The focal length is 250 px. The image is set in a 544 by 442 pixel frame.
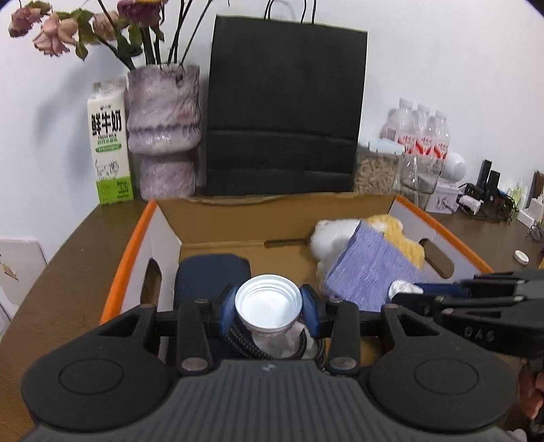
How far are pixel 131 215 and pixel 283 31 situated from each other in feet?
1.28

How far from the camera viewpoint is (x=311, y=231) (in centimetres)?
33.4

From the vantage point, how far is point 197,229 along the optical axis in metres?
0.30

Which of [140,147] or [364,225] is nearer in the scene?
[364,225]

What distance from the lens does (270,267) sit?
0.956ft

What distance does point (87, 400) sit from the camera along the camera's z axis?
0.117 feet

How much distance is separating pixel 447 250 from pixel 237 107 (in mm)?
357

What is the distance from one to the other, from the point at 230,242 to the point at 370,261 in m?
0.18

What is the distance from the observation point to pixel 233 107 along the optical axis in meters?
0.36

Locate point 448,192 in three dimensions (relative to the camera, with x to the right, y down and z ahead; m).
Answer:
(0.398, -0.078, 0.459)

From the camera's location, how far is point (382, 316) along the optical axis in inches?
3.61

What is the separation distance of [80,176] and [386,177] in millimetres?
679

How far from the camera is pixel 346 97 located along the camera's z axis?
36.5 centimetres

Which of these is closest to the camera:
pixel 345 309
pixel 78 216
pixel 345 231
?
pixel 345 309

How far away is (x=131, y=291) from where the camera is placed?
0.16 meters

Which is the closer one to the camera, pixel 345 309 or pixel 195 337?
pixel 195 337

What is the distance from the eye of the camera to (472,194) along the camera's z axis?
0.57 m

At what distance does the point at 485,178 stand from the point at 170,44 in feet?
2.98

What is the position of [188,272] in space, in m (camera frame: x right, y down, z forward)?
(-0.075, 0.041, 0.222)

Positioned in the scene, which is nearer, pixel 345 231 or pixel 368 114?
pixel 345 231

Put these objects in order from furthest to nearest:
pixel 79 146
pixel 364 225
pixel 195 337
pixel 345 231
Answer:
pixel 79 146
pixel 345 231
pixel 364 225
pixel 195 337

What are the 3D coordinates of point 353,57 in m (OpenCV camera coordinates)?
(0.136, -0.277, 0.330)

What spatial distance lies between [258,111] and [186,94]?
12.1cm
